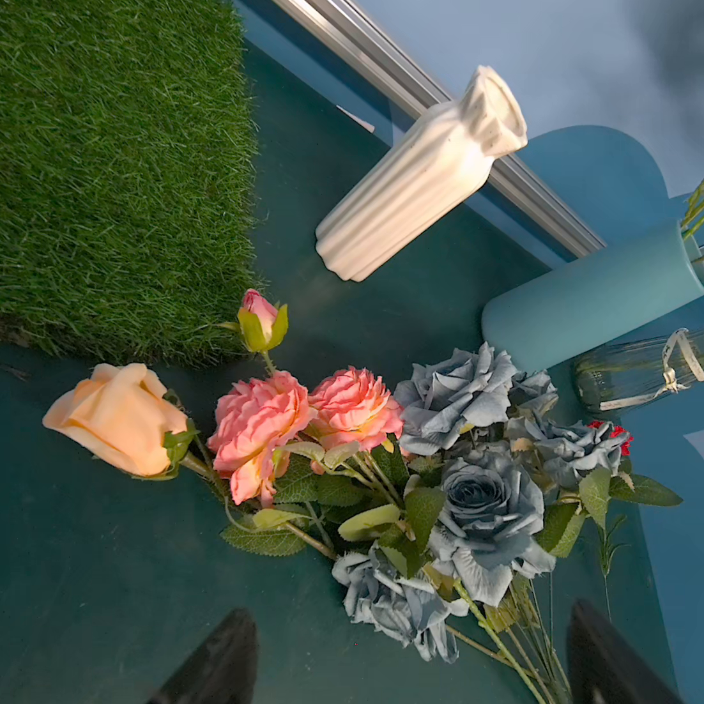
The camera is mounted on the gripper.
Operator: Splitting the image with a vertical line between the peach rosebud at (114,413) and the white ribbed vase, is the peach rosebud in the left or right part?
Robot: Left
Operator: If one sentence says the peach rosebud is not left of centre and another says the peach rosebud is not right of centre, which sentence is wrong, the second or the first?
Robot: The first
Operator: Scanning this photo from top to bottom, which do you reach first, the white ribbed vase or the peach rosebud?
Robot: The white ribbed vase
